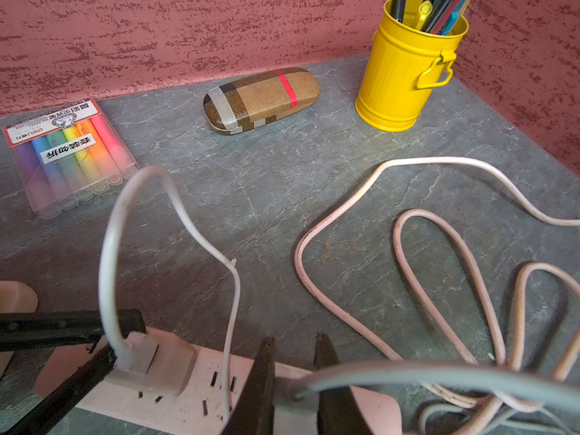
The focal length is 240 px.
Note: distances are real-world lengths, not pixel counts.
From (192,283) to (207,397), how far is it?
87mm

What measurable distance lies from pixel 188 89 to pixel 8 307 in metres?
0.301

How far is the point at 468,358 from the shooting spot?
186mm

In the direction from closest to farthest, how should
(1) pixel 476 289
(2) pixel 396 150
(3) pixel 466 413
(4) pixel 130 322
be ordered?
(4) pixel 130 322 → (3) pixel 466 413 → (1) pixel 476 289 → (2) pixel 396 150

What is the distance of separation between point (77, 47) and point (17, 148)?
0.142m

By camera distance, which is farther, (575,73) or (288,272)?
(575,73)

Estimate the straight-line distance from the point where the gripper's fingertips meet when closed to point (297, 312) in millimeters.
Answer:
120

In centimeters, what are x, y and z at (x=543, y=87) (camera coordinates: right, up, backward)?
(40.8, 19.5, -38.9)

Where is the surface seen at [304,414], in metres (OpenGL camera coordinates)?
(0.004, -0.046, -0.062)

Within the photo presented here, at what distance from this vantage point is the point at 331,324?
0.209 meters

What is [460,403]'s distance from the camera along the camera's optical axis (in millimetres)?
184

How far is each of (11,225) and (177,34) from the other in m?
0.287

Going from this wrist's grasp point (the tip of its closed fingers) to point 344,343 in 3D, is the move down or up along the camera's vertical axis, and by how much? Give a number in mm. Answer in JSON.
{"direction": "down", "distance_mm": 48}

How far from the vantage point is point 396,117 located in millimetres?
325

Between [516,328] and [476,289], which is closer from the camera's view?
[516,328]

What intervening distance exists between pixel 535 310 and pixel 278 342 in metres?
0.241

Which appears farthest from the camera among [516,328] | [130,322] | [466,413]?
[516,328]

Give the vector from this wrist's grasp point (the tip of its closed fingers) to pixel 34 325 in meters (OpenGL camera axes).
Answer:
(-0.104, 0.008, -0.003)

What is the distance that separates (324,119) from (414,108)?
11.7 centimetres

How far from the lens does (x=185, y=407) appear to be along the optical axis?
0.497 ft

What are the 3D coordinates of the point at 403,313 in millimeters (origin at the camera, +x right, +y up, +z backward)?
(101, -79, -219)

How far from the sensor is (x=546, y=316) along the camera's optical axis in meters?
0.227

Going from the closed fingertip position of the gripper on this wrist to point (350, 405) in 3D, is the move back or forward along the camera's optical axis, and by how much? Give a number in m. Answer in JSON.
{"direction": "back", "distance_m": 0.034}

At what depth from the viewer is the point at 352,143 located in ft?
1.068

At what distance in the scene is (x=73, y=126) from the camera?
0.921ft

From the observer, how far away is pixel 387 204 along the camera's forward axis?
27.8 centimetres

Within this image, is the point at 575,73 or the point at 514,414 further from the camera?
the point at 575,73
